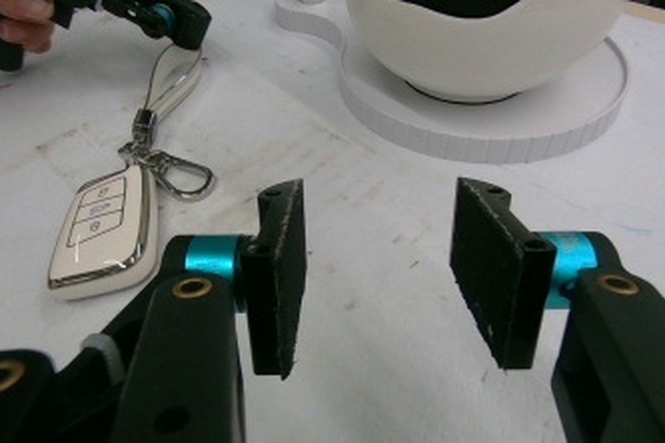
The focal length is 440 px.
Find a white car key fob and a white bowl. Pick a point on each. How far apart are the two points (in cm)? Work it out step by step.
White car key fob: pixel (106, 250), depth ~ 18.0 cm
White bowl: pixel (474, 60), depth ~ 18.7 cm
Offset in the image plane ~ 17.6 cm
Depth offset = 18.7 - 18.0 = 0.7 cm
Distance = sqrt(offset in the image plane**2 + depth offset**2) = sqrt(17.6**2 + 0.7**2) = 17.6 cm
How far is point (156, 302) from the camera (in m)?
0.07
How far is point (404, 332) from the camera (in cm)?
16.1
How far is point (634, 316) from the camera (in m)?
0.07
